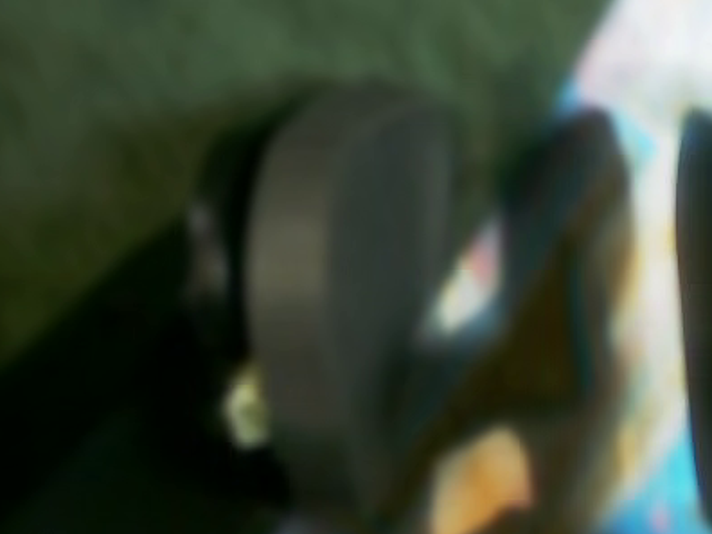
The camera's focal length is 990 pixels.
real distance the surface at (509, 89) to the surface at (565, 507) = 5.7 centimetres
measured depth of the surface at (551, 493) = 13.3 centimetres
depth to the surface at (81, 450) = 7.0 centimetres
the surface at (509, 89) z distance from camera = 12.1 centimetres
